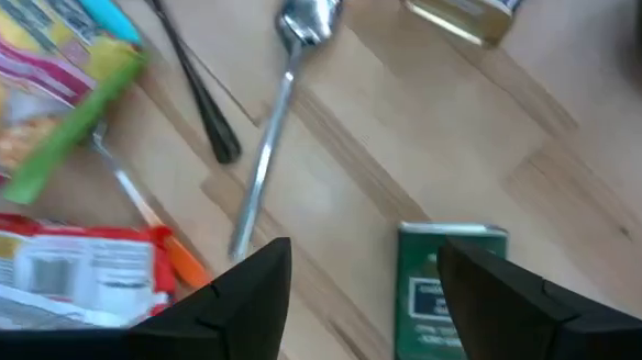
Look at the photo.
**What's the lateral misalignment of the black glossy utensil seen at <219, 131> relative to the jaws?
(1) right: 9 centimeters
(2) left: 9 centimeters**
2

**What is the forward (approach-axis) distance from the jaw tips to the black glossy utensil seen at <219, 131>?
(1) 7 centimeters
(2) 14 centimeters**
2

